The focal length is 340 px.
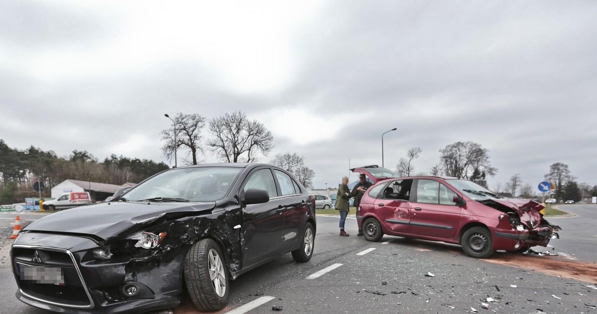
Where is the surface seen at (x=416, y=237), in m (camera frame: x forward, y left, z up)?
(7.57, -2.60, -1.78)

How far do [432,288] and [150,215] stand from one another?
11.5 ft

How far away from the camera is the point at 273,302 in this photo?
3.74 metres

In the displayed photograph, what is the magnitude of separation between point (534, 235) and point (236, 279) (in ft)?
18.1

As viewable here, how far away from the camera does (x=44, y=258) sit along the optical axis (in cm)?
276

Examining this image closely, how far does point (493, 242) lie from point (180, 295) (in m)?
5.63

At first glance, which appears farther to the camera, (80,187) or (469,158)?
(469,158)

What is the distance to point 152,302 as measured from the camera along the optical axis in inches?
114

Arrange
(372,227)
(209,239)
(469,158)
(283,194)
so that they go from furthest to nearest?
1. (469,158)
2. (372,227)
3. (283,194)
4. (209,239)

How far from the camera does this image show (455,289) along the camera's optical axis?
4371 mm

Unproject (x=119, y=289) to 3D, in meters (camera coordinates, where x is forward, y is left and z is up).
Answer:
(2.77, 1.45, -1.07)

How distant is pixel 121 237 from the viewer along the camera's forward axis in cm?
281

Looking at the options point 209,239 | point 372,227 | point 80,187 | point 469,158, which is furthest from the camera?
point 469,158

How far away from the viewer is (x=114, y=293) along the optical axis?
2756 mm

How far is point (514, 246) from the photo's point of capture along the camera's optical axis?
6.18 meters

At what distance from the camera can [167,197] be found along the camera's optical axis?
398 cm

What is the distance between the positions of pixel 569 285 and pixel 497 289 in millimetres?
1110

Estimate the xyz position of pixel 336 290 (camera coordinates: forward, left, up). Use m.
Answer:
(4.22, -0.47, -1.65)

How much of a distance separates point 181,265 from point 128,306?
525mm

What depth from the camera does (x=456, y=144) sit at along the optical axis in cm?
7662

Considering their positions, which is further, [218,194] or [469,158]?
[469,158]

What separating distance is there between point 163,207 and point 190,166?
1.61 m

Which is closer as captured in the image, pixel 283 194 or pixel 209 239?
pixel 209 239
